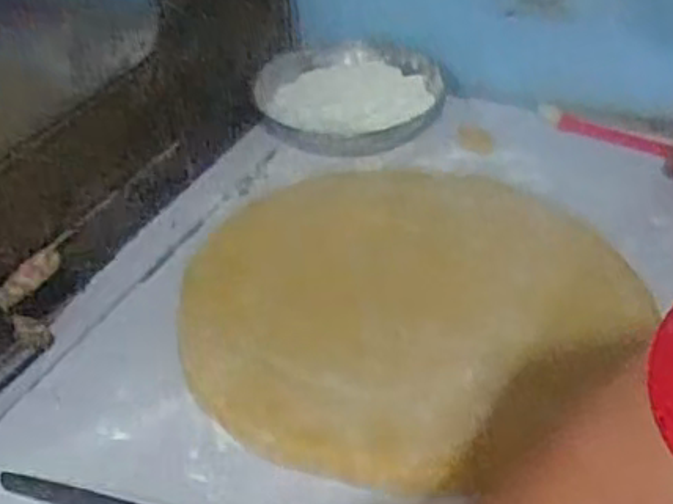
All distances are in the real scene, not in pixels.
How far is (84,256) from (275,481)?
0.39 meters

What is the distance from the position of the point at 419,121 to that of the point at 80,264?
0.46 metres

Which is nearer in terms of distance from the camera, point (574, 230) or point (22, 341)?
point (22, 341)

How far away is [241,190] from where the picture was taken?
1175 millimetres

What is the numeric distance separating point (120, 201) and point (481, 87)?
0.52 metres

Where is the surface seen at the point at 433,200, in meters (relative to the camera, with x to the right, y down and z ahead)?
(0.112, -0.060, 1.068)

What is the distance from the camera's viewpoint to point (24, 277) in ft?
3.02

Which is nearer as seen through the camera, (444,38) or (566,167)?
(566,167)

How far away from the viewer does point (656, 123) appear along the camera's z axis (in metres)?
1.26

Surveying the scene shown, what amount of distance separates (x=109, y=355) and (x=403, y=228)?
12.86 inches

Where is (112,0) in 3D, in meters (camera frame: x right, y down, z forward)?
(-0.258, -0.290, 1.084)

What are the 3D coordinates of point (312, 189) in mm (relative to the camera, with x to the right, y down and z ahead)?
(-28, -73, 1085)

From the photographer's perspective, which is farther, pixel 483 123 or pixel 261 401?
pixel 483 123

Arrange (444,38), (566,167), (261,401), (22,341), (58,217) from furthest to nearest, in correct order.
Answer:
(444,38)
(566,167)
(58,217)
(22,341)
(261,401)

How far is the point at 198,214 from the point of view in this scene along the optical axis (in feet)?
3.74

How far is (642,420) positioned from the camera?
1.385 ft

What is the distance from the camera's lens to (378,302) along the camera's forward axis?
907 millimetres

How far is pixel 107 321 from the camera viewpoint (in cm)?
96.5

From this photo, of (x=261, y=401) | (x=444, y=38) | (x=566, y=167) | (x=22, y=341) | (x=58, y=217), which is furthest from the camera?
(x=444, y=38)

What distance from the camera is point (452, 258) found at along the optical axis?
37.78 inches

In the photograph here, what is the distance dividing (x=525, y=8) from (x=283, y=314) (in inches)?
24.20

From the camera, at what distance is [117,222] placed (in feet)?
3.54

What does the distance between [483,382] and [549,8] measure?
0.60 m
